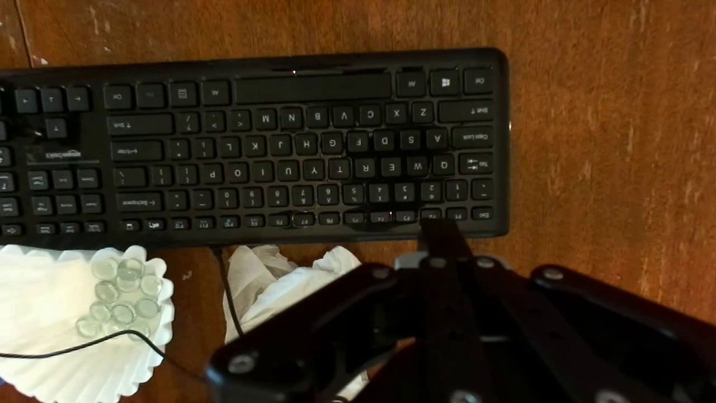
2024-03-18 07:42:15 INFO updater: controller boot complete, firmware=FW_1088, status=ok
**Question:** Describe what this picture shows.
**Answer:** A black keyboard lies upside down to the camera on a brown wooden surface, with a white scalloped dish of clear glass pieces, some crumpled white material and a dark gripper below it.

**Question:** How far apart, point to point, are the crumpled napkin near <281, 287> and pixel <235, 313>?
**Answer:** 45 millimeters.

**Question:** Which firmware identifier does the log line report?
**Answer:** The log line reports firmware FW_1088.

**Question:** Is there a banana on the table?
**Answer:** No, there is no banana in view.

**Question:** i need the depth for pixel <583, 198>
**Answer:** 322 millimeters.

**Question:** I'd like to know which is nearer the camera: pixel <242, 361> or the crumpled napkin near <281, 287>.
**Answer:** Pixel <242, 361>.

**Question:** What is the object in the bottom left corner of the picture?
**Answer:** A white scalloped dish

**Question:** depth of the white scalloped dish near <79, 303>
**Answer:** 312 millimeters.

